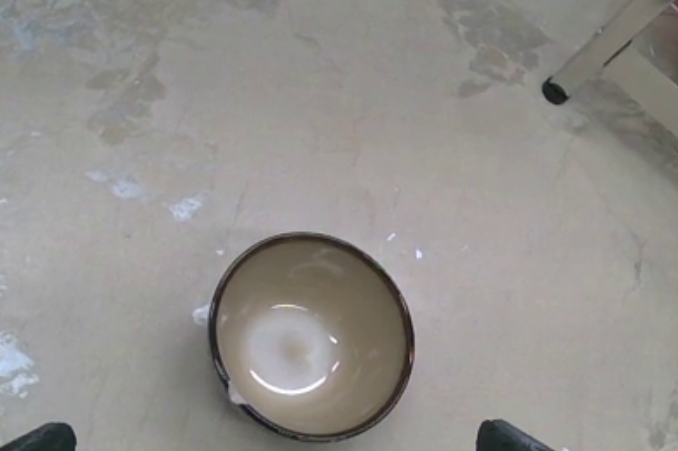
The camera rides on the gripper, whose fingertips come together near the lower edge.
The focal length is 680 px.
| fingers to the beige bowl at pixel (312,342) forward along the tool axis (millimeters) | 189 |
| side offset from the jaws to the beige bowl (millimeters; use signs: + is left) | -10 |
